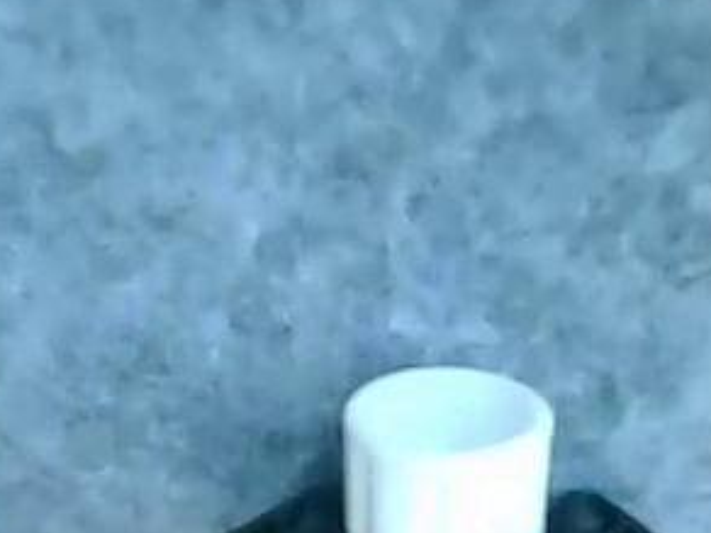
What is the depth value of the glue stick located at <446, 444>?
99 mm
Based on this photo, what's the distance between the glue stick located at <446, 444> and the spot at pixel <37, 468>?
49 mm
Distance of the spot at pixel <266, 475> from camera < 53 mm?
No
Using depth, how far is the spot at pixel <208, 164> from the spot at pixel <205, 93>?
7 mm
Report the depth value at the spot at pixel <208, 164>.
108 mm
